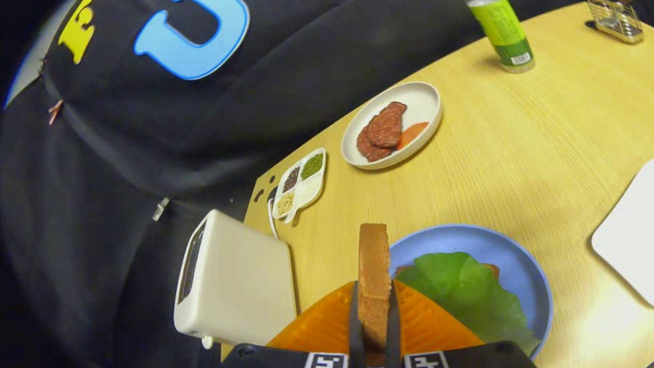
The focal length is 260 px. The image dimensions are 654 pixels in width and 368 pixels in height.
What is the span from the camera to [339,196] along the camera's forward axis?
1.438 ft

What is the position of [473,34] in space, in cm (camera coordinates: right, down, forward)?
(32.2, -41.4, 44.5)

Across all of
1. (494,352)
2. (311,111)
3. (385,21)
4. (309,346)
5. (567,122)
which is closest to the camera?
(494,352)

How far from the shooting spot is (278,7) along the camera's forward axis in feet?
1.48

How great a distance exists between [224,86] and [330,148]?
36.5 centimetres

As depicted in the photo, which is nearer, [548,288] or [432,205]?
[548,288]

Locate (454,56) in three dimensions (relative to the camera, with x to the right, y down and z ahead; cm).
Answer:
(26.3, -32.6, 45.6)

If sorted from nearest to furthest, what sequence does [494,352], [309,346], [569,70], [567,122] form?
1. [494,352]
2. [309,346]
3. [567,122]
4. [569,70]

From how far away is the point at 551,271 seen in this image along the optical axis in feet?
0.47

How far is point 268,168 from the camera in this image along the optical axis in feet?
2.79

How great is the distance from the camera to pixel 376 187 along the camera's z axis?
385 millimetres

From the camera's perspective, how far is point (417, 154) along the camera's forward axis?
1.197 feet

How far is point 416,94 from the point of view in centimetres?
43.5

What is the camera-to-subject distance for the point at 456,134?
33.1cm

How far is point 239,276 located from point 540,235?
0.34m

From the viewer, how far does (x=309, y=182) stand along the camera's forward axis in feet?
1.69

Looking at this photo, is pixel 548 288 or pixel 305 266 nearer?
pixel 548 288

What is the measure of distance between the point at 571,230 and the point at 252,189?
0.93m

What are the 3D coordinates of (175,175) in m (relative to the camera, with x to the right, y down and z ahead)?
(-0.585, -0.035, 0.871)

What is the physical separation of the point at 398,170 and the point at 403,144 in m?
0.05

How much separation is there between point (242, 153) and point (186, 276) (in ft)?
1.84

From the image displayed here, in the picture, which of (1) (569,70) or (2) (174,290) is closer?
(1) (569,70)

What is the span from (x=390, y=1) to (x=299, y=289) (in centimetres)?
66.2
